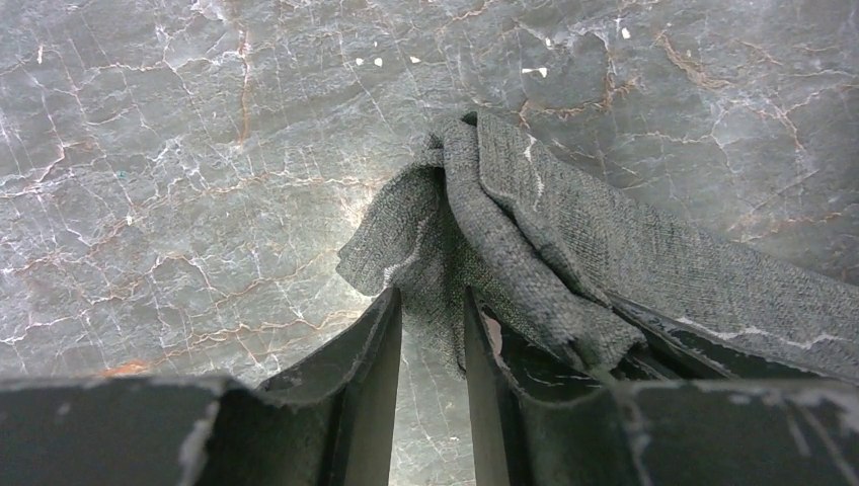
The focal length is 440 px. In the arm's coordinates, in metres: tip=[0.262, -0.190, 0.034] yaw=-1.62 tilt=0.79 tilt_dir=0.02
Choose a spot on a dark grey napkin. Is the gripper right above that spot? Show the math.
Dark grey napkin: pixel (493, 220)
Going straight down, the gripper lands at: (433, 291)
Error right in the image ≈ 0.019 m
Error up in the image ≈ 0.029 m
Image right, in the arm's axes = (cos(yaw), sin(yaw)) = (cos(-1.62), sin(-1.62)) = (-0.049, -0.999)
Image up, in the arm's axes = (-sin(yaw), cos(yaw)) = (0.999, -0.049)
Move = error right × image right + error up × image up = 0.019 × (-0.049, -0.999) + 0.029 × (0.999, -0.049) = (0.028, -0.020) m
Target = tip + move = (0.262, -0.190) + (0.028, -0.020) = (0.290, -0.210) m
Length of the move = √(0.028² + (-0.020)²) = 0.034 m
Lined up (within 0.02 m)? 0.034 ≥ 0.02, so no
